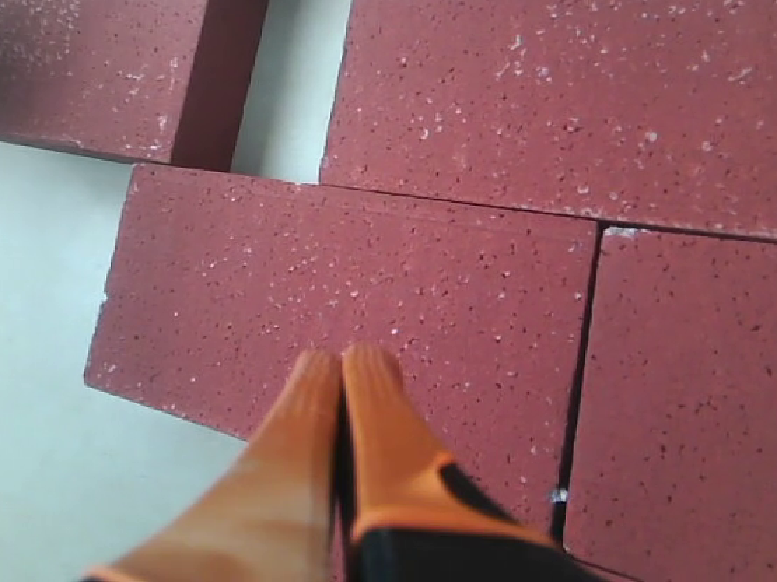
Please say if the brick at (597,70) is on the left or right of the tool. Confirmed: right.
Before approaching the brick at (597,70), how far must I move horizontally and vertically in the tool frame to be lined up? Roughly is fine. Move the gripper 0.10 meters right and 0.03 meters up.
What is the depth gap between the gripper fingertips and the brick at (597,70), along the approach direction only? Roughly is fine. 0.17 meters forward.
